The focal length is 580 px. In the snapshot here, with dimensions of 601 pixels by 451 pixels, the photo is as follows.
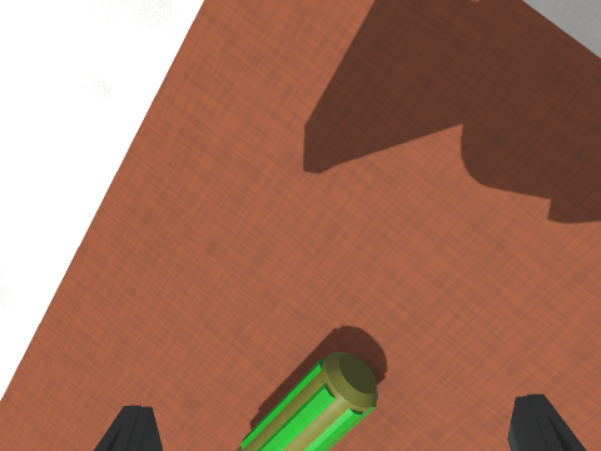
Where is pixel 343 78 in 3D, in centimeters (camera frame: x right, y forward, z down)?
(1.2, 16.7, -4.2)

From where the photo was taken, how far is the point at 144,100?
19.4 cm

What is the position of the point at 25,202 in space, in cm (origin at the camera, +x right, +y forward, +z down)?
(-10.3, 22.5, -0.9)

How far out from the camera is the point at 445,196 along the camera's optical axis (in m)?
0.167

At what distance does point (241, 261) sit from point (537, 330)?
0.097 metres

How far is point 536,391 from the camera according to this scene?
17.4cm

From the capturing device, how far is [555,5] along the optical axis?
14.4 cm

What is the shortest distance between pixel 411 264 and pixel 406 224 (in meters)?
0.013

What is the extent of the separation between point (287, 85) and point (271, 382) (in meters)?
0.104

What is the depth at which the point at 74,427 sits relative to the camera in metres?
0.251

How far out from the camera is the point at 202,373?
8.59 inches

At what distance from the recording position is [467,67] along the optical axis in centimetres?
15.4

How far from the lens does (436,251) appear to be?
0.172 metres

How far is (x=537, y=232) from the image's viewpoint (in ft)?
0.526

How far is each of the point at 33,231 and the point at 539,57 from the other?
188 millimetres

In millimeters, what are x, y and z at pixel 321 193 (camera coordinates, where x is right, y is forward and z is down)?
(6, 180, -10)
